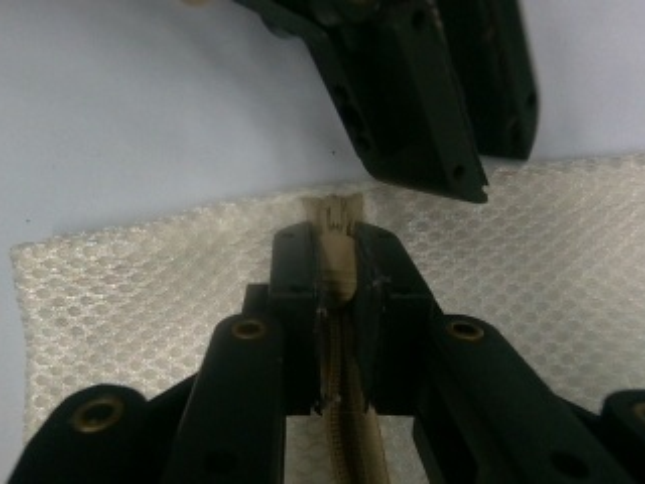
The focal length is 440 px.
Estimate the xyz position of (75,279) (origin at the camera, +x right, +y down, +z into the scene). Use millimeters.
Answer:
(-62, 9, 105)

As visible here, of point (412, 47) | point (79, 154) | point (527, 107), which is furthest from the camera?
point (79, 154)

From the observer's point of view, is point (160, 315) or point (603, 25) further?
point (603, 25)

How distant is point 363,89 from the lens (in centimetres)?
7.8

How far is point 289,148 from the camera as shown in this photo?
0.396ft

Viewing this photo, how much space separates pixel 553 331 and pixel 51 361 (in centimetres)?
12.5

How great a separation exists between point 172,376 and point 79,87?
85 millimetres

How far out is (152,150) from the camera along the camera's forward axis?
0.118 m

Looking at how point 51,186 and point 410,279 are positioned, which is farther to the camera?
point 51,186

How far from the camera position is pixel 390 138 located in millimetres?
84

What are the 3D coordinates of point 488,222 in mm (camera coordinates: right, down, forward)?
(42, -5, 116)

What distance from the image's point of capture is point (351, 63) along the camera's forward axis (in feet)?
0.248

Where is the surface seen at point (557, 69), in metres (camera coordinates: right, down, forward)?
(0.066, -0.049, 0.129)

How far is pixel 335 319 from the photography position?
90 millimetres

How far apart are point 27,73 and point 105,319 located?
77 millimetres

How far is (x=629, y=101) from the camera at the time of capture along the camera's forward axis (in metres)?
0.129

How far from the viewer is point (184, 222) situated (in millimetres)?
111

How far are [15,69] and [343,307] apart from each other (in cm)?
11.7

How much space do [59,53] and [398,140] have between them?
0.104 meters

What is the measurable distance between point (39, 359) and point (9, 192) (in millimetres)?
47

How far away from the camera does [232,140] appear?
4.73 inches

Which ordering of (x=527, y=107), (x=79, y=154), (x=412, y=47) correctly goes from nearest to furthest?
(x=412, y=47) → (x=527, y=107) → (x=79, y=154)
